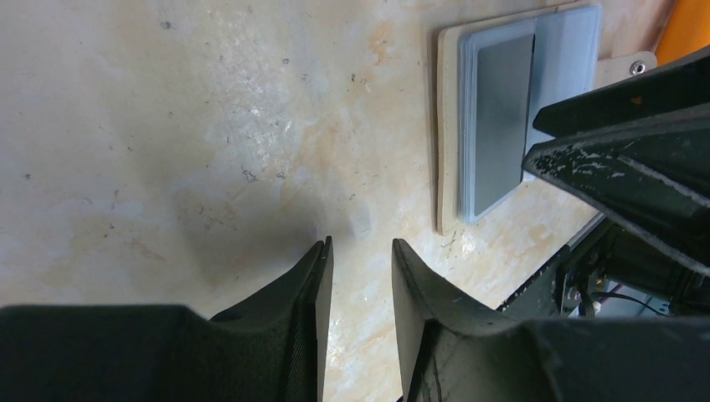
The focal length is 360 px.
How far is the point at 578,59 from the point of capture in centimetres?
22.1

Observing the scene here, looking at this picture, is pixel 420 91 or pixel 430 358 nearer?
pixel 430 358

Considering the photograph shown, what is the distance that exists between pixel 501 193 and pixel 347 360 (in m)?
0.13

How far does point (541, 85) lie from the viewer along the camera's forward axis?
0.664 feet

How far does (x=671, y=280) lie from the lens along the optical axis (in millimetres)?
325

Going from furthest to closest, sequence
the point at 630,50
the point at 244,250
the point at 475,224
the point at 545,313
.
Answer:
the point at 545,313 > the point at 630,50 > the point at 475,224 > the point at 244,250

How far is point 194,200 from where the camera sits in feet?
0.38

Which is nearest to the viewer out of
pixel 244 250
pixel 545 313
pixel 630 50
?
pixel 244 250

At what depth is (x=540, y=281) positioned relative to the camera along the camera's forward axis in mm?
315

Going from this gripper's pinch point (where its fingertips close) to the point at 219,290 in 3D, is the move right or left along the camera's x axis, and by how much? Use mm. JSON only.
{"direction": "left", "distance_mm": 51}

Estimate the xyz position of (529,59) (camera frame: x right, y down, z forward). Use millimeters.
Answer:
(88, -74, 188)

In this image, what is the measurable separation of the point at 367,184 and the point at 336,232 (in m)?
0.03

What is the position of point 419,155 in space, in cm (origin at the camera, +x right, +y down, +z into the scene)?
(2.8, -2.2, 17.4)

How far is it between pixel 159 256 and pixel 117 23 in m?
0.07

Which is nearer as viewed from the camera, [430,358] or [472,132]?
[430,358]

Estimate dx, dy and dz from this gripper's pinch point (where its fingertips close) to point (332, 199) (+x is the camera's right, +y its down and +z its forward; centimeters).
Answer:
(-1.2, -2.0, 0.0)

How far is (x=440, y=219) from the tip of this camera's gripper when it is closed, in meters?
0.06

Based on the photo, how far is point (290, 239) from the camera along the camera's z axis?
142 mm

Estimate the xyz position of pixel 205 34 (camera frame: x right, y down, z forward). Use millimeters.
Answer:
(-45, -48, 103)

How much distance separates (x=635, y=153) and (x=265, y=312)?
0.495 ft

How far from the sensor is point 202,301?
0.13 metres

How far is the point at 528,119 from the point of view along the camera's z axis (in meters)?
0.20

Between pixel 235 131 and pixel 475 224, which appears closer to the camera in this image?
pixel 235 131

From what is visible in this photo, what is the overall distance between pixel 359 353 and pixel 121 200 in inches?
5.40

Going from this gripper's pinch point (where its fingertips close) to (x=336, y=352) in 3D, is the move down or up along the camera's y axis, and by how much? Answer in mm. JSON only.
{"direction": "down", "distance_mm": 56}

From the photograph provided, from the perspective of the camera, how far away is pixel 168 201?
110 millimetres

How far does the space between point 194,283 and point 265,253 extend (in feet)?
0.09
